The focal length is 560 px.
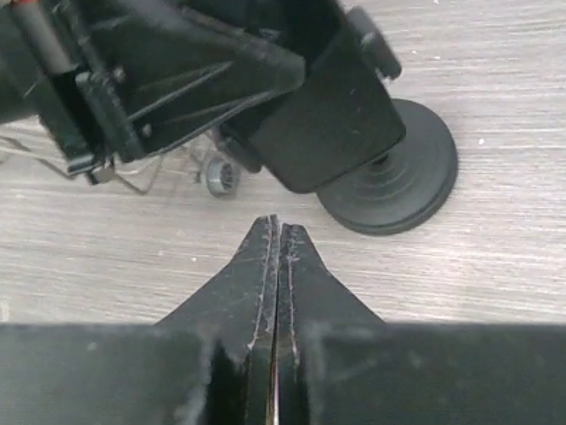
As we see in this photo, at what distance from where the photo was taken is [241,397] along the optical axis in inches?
1.96

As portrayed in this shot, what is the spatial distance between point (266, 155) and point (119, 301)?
250 mm

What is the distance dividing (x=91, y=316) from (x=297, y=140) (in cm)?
28.7

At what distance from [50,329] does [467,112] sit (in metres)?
0.434

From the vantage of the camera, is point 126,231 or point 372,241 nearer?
point 372,241

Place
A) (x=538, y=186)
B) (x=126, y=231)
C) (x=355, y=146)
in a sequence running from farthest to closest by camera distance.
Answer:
(x=126, y=231)
(x=538, y=186)
(x=355, y=146)

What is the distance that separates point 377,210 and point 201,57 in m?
0.229

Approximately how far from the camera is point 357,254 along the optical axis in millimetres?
417

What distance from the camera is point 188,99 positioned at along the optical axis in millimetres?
223

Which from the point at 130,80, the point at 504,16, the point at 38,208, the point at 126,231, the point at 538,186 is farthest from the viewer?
the point at 38,208

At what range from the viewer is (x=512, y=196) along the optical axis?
391 millimetres

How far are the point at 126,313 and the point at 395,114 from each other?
0.294 meters

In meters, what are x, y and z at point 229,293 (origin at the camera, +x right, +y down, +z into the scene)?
(-0.009, 0.014, 0.096)

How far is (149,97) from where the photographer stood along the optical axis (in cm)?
21.2

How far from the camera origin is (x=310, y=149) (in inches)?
11.74

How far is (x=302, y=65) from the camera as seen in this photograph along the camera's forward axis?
0.767 feet

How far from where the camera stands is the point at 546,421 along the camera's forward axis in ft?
0.102

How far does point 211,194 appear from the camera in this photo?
46.3cm

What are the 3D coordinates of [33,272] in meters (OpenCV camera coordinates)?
(-0.236, 0.056, 0.528)

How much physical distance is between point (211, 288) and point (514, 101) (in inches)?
15.15

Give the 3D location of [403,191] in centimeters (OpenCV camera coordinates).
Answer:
(8.8, -1.5, 40.2)

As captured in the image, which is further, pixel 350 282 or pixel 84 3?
pixel 350 282

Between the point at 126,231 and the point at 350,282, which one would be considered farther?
the point at 126,231
